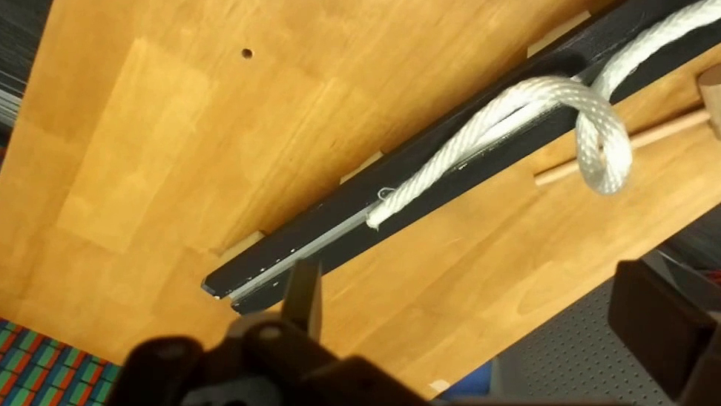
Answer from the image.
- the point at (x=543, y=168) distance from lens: 51.9 cm
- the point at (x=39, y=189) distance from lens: 58.3 cm
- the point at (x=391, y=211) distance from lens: 47.9 cm
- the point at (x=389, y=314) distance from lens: 66.0 cm
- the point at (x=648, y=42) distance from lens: 37.9 cm
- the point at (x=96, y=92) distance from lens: 50.8 cm
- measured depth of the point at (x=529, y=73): 40.7 cm
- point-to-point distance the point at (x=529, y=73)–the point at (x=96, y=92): 38.1 cm
